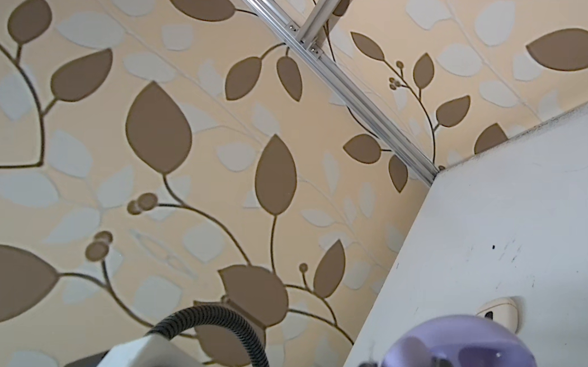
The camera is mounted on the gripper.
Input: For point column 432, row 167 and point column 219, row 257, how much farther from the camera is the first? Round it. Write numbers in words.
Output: sixteen centimetres
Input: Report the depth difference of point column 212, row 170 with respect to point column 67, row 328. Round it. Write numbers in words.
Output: eleven centimetres
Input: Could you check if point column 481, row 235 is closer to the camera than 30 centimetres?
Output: no
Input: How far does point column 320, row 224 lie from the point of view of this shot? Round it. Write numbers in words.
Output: seventy-nine centimetres
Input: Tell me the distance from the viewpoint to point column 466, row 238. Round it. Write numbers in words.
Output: fifty-six centimetres
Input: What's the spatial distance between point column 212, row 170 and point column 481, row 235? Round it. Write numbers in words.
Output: forty-eight centimetres
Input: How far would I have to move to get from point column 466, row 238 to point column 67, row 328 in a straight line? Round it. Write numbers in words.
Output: fifty-eight centimetres
